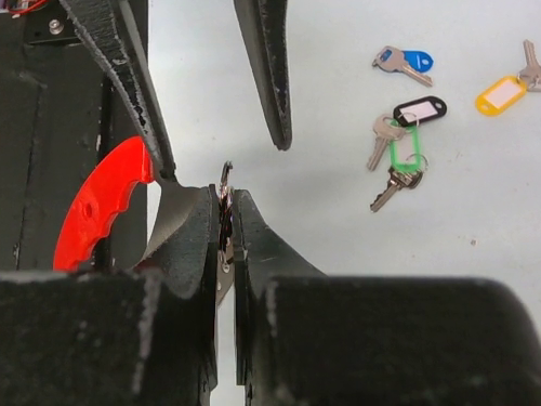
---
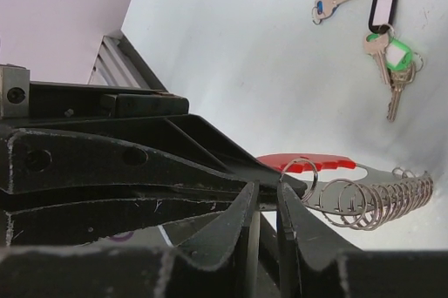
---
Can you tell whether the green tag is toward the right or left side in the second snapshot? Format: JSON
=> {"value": "right"}
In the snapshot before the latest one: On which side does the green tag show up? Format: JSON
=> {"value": "right"}
